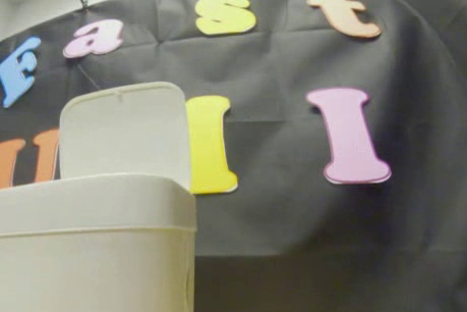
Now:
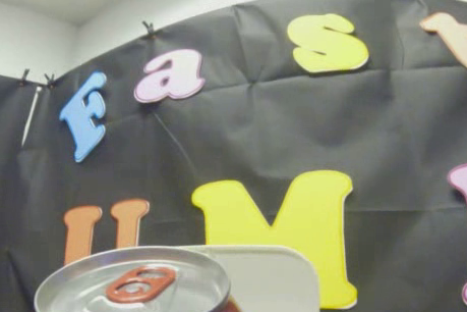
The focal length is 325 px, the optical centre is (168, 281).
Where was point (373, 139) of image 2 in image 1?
[251, 76]
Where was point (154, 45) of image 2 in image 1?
[85, 16]
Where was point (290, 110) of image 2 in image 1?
[188, 59]
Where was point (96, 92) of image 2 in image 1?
[29, 52]
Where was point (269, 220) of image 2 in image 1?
hidden
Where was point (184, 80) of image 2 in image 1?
[106, 41]
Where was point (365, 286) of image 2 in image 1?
[244, 173]
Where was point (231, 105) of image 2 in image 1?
[141, 57]
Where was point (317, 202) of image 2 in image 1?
[202, 117]
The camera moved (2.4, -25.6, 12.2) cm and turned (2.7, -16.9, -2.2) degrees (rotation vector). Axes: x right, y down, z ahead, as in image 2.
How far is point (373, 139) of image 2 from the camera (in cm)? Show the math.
Same point in image 1: (251, 76)
Lens distortion: too large to triangulate
Estimated depth ~ 49.6 cm
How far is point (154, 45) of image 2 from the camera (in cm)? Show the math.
Same point in image 1: (85, 16)
Lens distortion: too large to triangulate
Estimated depth ~ 79.4 cm
